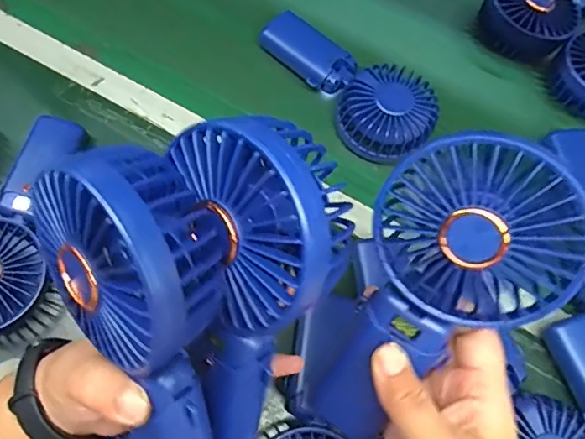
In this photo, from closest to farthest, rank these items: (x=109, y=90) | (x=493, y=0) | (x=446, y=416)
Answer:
(x=446, y=416)
(x=109, y=90)
(x=493, y=0)

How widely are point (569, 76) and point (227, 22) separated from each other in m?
0.337

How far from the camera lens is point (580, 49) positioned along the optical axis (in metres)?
0.522

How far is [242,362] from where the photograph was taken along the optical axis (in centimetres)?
23.8

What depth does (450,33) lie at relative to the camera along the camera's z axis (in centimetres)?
56.4

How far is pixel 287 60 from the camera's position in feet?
1.638

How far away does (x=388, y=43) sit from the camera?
1.876 feet

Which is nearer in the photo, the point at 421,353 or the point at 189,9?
the point at 421,353

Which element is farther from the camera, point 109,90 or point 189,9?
point 189,9

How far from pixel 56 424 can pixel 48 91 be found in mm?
297

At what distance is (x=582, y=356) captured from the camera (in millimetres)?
435

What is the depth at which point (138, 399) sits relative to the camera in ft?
0.710

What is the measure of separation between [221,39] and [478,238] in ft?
1.292

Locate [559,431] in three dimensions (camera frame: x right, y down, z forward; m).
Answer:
(0.181, 0.145, 0.395)

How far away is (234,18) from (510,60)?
28.8 centimetres

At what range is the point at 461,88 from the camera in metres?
0.561

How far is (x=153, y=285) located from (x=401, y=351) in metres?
0.146

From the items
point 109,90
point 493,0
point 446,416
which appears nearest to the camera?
point 446,416

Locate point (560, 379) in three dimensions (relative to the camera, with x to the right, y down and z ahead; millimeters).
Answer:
(206, 124, 447)

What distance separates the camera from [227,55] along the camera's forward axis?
54.4 cm

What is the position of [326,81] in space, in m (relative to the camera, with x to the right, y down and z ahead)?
(0.029, -0.130, 0.490)

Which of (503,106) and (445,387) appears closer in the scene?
(445,387)
